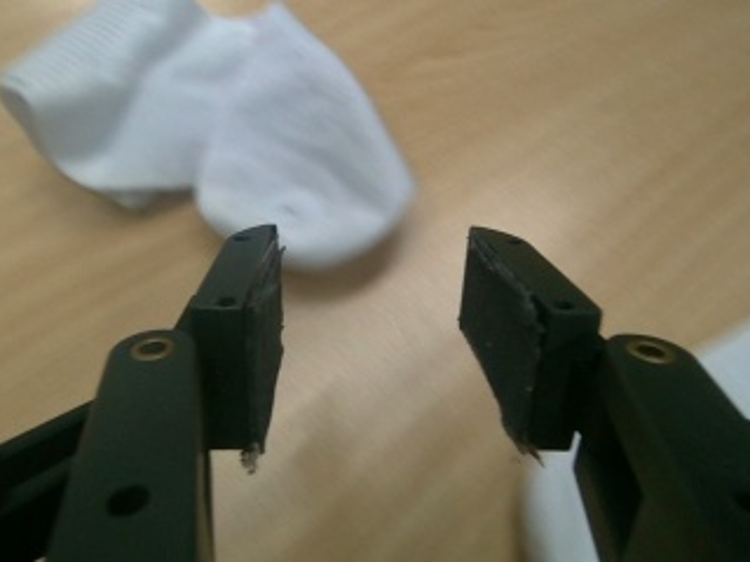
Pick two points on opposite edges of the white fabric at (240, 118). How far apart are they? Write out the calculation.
Actual size ≈ 13.4 cm
Edge pixels: (40, 47), (411, 180)
Size in pixels = sqrt((411 - 40)^2 + (180 - 47)^2) = 394 px
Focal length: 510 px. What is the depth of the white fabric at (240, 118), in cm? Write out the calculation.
Distance from the camera = focal length * actual size / size in pixels = 510 * 13.4 / 394 = 17.3 cm
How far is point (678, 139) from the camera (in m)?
0.198
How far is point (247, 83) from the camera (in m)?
0.187
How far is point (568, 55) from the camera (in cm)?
21.9
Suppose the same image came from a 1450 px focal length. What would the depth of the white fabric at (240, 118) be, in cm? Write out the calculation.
Distance from the camera = focal length * actual size / size in pixels = 1450 * 13.4 / 394 = 49.3 cm
